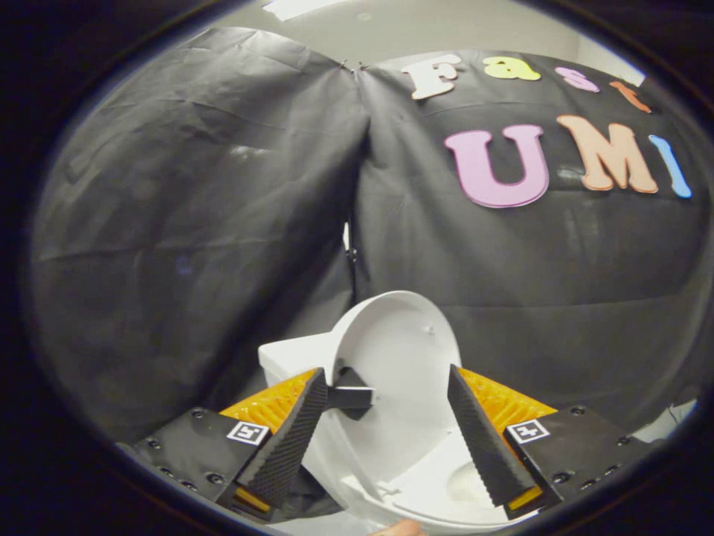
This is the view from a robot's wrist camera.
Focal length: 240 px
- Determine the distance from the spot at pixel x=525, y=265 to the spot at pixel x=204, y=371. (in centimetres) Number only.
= 81.1
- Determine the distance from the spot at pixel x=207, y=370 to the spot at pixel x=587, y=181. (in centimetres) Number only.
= 106.4
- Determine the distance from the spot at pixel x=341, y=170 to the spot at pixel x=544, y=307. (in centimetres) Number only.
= 74.8
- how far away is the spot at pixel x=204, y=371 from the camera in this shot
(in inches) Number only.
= 14.9
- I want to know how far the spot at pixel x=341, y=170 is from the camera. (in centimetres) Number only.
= 70.3
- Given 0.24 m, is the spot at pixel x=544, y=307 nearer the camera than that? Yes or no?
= No.
